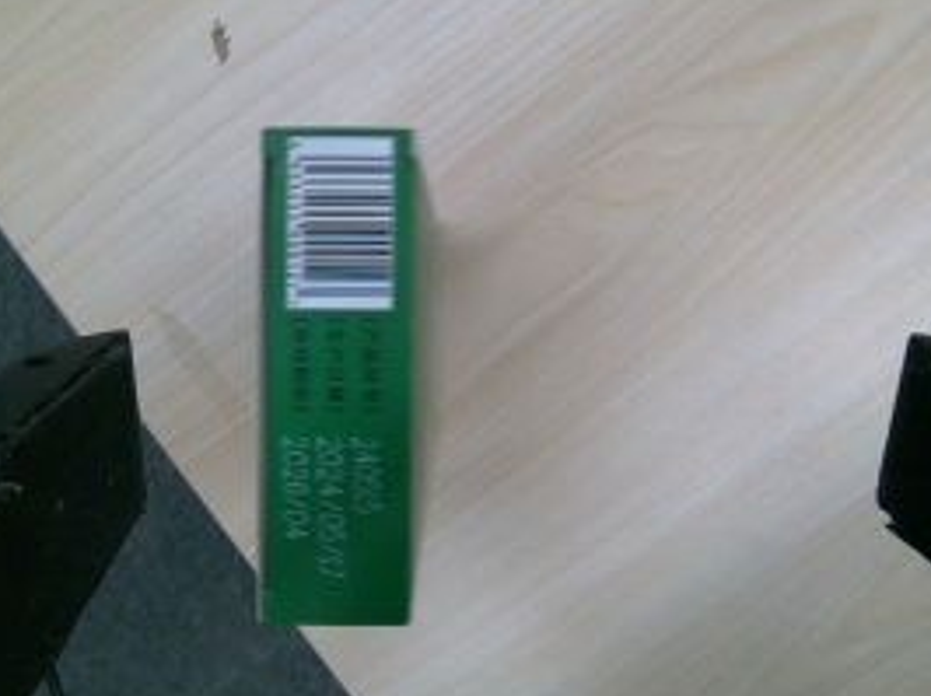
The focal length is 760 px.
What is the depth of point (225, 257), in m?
0.29
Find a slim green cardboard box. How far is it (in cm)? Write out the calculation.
Position in the image: (337, 379)
Edge pixels: (336, 624), (340, 128)
Apparent span = √((340 − 336)² + (624 − 128)²) = 496 px
True span ≈ 9.1 cm
Depth = focal length × true span ÷ apparent span = 760 × 9.1 ÷ 496 = 13.9 cm
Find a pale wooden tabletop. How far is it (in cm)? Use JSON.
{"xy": [750, 162], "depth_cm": 27.0}
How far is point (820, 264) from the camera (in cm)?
26.9
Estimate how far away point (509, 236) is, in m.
0.28
